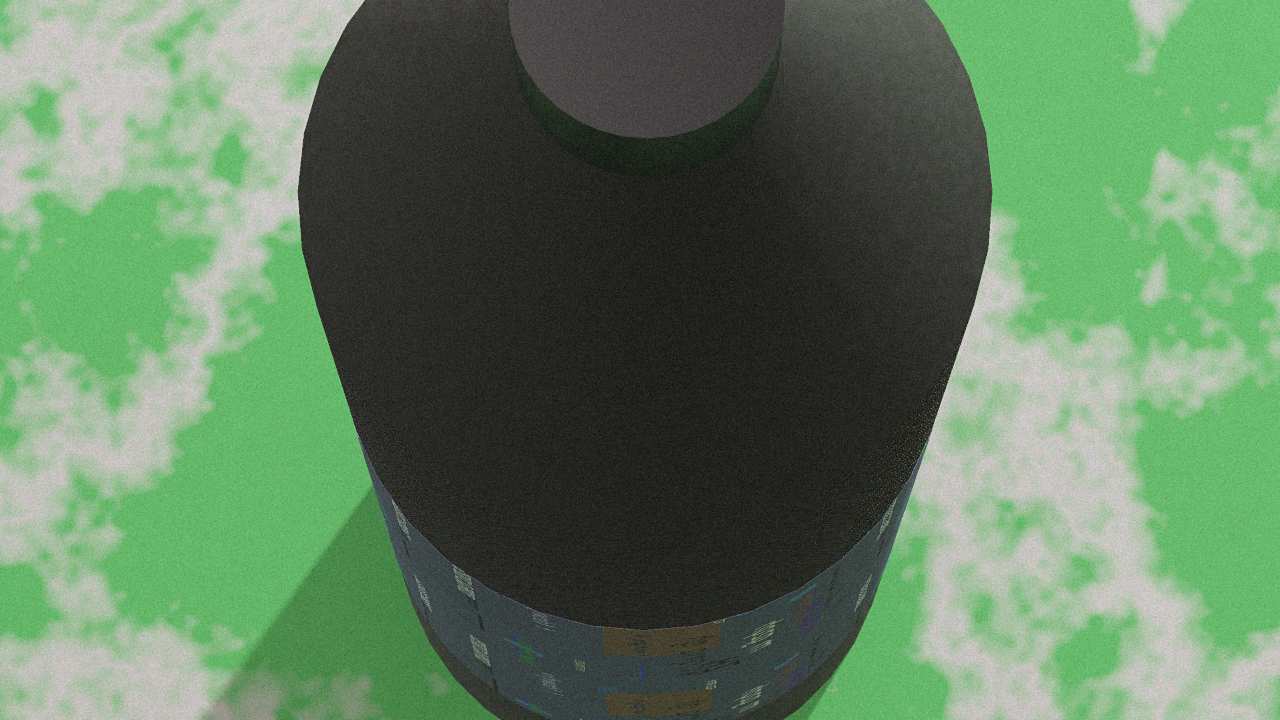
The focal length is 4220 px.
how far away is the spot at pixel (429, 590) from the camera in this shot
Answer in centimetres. The camera sees the spot at pixel (429, 590) at a depth of 65.9 cm.
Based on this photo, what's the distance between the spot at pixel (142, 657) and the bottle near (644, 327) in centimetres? As the crow flies, the spot at pixel (142, 657) to the bottle near (644, 327) is 28.2 cm.
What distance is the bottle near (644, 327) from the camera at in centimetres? Measured from the camera, the bottle near (644, 327) is 49.5 cm away.
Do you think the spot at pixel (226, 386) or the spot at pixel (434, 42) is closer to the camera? Of the spot at pixel (226, 386) and the spot at pixel (434, 42), the camera is closer to the spot at pixel (434, 42).
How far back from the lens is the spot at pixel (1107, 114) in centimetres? Measured from the camera, the spot at pixel (1107, 114) is 77.8 cm away.
